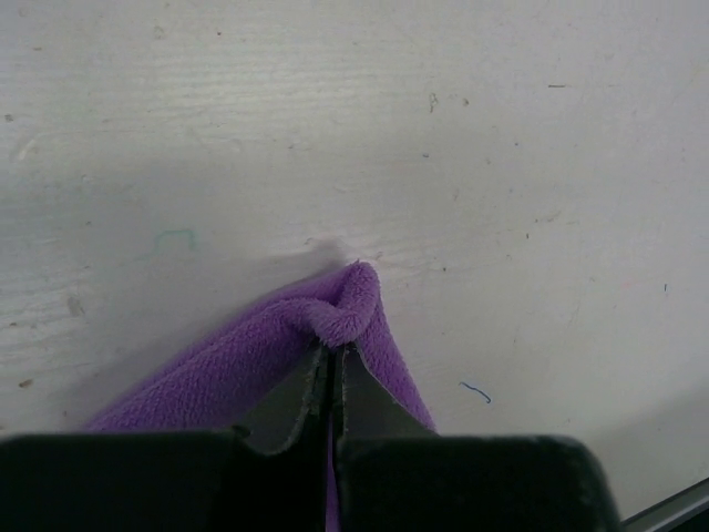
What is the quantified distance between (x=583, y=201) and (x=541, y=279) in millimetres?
43

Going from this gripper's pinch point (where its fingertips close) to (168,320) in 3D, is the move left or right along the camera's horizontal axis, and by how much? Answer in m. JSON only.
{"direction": "left", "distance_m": 0.058}

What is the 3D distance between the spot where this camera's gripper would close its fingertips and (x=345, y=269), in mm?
29

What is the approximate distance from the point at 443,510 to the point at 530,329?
20.0 cm

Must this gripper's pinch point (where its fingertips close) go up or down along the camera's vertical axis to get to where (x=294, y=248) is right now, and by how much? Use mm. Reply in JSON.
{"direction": "up", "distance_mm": 32}

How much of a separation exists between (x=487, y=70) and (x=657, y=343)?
7.75 inches

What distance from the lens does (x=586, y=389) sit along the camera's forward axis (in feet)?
0.792

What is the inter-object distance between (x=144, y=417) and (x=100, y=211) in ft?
0.212

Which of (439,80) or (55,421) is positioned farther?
(439,80)

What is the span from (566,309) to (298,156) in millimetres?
157

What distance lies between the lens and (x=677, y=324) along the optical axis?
260 mm

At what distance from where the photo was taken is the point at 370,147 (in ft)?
0.528

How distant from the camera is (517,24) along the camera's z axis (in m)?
0.173

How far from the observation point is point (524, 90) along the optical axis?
18.1 centimetres

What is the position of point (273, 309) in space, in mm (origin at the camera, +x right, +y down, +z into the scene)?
(-29, 13, 141)

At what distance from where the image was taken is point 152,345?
5.81 inches

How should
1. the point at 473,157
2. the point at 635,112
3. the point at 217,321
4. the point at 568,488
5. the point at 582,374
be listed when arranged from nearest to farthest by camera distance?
the point at 568,488 → the point at 217,321 → the point at 473,157 → the point at 635,112 → the point at 582,374

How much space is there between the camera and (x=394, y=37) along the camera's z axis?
0.155 metres

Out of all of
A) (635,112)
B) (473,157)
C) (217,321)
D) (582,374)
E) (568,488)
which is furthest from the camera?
(582,374)

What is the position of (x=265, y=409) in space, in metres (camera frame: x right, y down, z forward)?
(-0.019, 0.027, 0.085)

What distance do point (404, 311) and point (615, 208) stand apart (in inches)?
4.95

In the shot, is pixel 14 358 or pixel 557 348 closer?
pixel 14 358

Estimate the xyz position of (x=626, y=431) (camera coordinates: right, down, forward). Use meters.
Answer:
(0.165, 0.101, 0.266)

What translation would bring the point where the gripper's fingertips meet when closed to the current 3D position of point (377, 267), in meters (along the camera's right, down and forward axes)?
(0.014, -0.025, 0.025)

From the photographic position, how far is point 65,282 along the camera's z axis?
0.133m

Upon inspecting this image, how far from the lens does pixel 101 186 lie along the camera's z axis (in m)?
0.131

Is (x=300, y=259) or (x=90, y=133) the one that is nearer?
(x=90, y=133)
